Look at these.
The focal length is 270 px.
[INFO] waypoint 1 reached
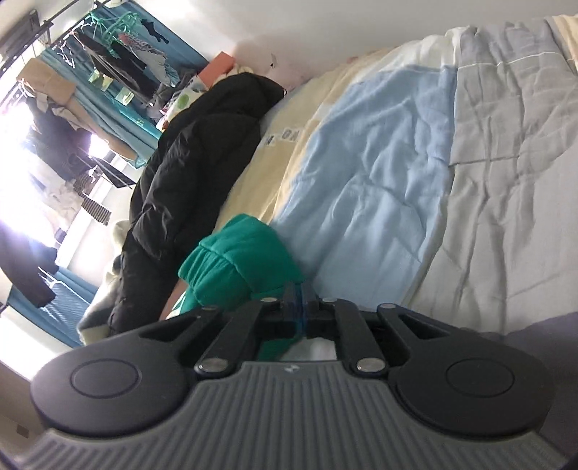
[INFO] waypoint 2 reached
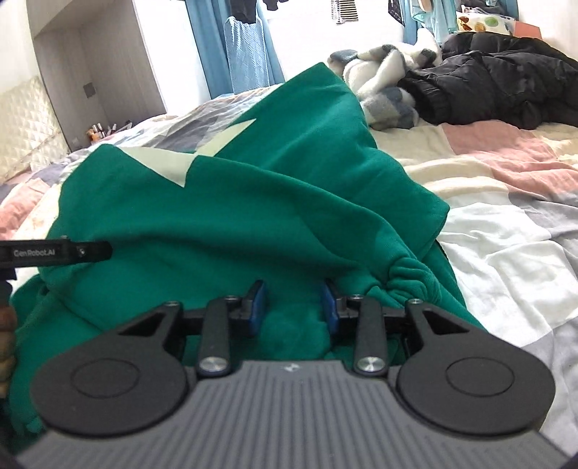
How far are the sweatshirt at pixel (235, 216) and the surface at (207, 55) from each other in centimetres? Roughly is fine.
222 cm
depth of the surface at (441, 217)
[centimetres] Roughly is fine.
15 cm
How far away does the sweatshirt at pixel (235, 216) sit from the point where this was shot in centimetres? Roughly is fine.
15 cm
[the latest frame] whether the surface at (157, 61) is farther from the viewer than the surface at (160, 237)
yes
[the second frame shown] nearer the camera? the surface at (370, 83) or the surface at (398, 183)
the surface at (398, 183)
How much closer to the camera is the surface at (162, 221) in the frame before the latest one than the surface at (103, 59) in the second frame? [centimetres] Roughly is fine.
65 cm
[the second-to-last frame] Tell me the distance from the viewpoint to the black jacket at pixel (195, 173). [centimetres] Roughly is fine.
43 cm
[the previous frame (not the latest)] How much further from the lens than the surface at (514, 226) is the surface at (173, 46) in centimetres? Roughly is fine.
131 cm
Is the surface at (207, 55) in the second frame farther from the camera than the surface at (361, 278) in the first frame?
yes
